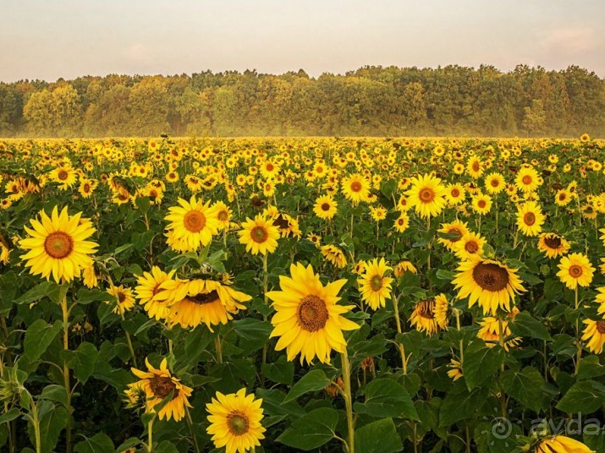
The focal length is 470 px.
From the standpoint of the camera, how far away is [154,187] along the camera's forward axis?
6074 millimetres

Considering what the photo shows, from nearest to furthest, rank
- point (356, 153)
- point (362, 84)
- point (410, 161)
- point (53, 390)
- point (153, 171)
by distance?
point (53, 390)
point (153, 171)
point (410, 161)
point (356, 153)
point (362, 84)

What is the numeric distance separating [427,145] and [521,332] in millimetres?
16724

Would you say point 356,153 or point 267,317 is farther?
point 356,153

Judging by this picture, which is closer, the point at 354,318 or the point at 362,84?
the point at 354,318

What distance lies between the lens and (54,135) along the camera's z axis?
2422 inches

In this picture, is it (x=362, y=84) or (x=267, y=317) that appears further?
(x=362, y=84)

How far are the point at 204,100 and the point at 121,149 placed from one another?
5126 centimetres

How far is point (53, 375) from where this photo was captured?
2420 millimetres

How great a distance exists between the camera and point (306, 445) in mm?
1374

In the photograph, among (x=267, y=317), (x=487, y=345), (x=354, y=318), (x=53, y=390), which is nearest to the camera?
(x=354, y=318)

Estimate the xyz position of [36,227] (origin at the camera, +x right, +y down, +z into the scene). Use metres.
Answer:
(-1.24, 0.01, 2.19)

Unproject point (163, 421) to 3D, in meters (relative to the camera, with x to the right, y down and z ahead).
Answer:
(-0.59, 0.83, 2.00)

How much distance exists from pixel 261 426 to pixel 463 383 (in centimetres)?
105

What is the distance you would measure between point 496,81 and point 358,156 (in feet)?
188

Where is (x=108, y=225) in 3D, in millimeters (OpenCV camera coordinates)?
(-2737, -18, 6664)

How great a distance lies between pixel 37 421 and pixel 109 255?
0.76 meters

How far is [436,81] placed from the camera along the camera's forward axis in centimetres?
6644

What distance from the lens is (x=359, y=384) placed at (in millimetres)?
2865

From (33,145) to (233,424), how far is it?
2103 cm

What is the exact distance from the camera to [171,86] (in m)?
72.0

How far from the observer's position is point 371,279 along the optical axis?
9.08 ft

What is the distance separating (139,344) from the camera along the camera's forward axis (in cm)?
306
